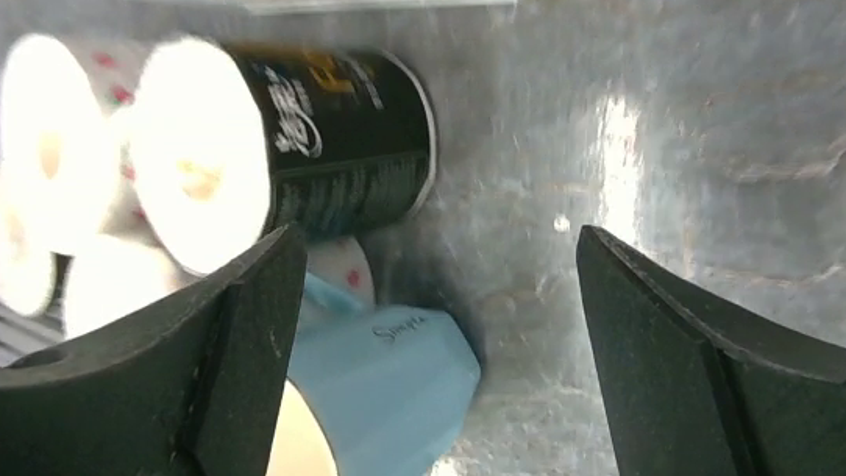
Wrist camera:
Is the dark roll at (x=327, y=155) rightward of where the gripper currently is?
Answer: nope
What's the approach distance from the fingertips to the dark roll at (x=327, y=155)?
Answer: roughly 3.0 inches
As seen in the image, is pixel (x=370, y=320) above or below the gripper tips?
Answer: below
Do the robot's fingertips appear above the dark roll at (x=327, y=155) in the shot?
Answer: nope
